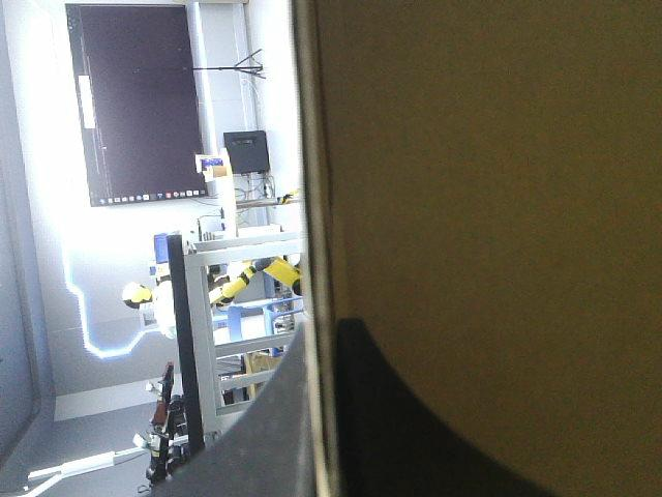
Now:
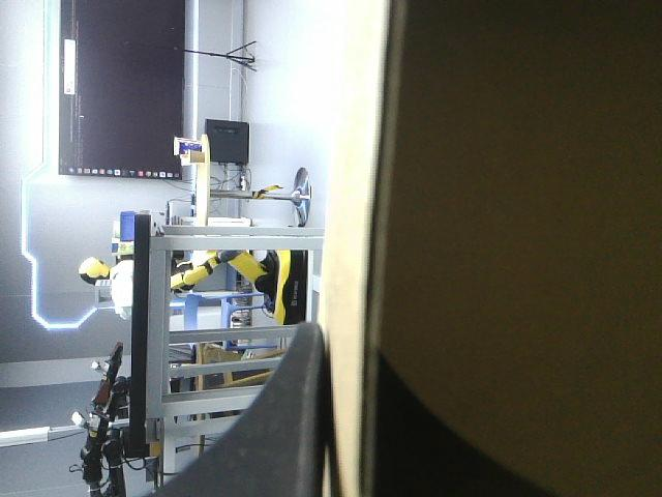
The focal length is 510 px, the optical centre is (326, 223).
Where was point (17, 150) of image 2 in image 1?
[48, 189]
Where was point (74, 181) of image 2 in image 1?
[107, 211]
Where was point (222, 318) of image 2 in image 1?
[266, 326]
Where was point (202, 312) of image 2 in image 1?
[245, 322]
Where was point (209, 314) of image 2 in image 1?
[252, 323]
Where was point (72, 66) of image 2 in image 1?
[89, 101]
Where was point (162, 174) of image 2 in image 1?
[189, 193]
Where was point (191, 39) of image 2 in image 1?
[199, 57]
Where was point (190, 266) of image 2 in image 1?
[228, 279]
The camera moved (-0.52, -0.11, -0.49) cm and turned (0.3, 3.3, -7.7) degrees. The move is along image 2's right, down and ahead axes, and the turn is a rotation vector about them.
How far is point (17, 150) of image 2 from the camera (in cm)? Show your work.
In image 1: (48, 189)
Lens distortion: small
Without the rotation = (48, 189) rotated by (-0.3, -3.3, 7.7) degrees = (16, 150)
Shift in x = 16 - 17 = -1 px, too small to triangulate
Depth by eye ≈ 506.0 cm
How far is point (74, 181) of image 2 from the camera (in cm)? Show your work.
In image 1: (107, 211)
Lens distortion: small
Without the rotation = (107, 211) rotated by (-0.3, -3.3, 7.7) degrees = (75, 181)
Shift in x = 75 - 74 = 1 px, too small to triangulate
Depth by eye ≈ 520.6 cm
